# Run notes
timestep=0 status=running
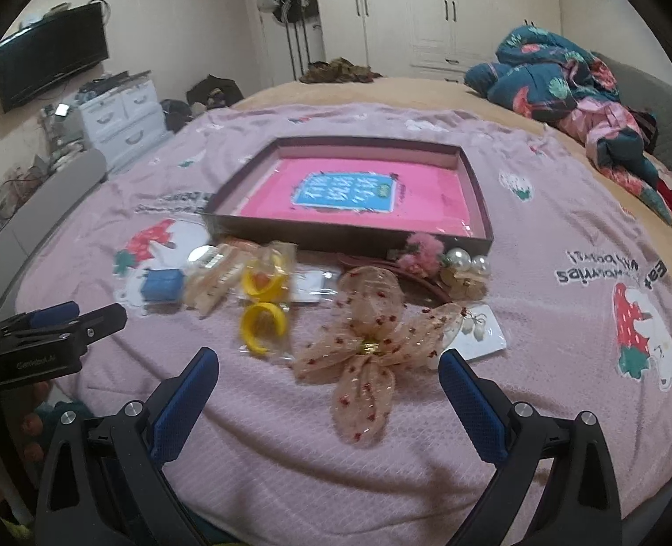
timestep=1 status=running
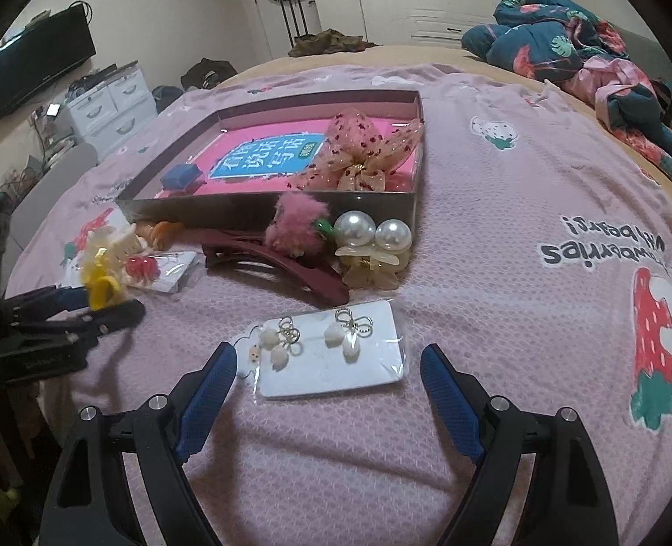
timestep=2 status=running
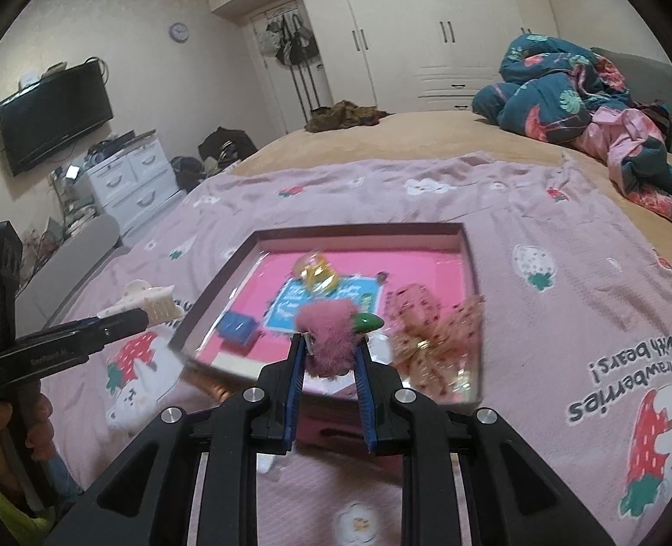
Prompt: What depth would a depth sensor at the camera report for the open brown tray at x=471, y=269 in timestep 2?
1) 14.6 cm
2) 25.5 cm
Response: 2) 25.5 cm

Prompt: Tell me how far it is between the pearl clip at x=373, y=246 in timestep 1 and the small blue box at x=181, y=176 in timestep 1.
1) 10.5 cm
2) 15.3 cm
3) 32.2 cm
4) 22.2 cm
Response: 4) 22.2 cm

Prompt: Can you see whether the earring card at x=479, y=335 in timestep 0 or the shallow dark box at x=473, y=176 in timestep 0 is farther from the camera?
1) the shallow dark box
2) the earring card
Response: 1) the shallow dark box

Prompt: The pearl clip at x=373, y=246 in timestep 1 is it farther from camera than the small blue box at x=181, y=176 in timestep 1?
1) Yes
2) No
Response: 2) No

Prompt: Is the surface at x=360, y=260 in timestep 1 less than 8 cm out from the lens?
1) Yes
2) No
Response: 2) No

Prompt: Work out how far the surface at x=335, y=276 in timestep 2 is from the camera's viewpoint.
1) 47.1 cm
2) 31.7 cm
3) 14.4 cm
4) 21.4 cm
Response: 2) 31.7 cm

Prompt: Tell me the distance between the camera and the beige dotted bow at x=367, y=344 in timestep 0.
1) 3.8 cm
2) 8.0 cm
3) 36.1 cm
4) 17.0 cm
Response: 4) 17.0 cm

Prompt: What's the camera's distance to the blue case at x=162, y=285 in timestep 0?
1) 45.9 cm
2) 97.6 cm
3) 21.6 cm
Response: 3) 21.6 cm

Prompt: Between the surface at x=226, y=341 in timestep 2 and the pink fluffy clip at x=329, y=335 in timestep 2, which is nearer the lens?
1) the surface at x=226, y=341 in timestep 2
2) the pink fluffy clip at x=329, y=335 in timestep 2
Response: 2) the pink fluffy clip at x=329, y=335 in timestep 2

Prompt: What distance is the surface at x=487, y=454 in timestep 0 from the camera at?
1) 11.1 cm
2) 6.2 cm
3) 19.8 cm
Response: 2) 6.2 cm

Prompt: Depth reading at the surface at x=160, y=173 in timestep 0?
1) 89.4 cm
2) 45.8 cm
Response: 2) 45.8 cm

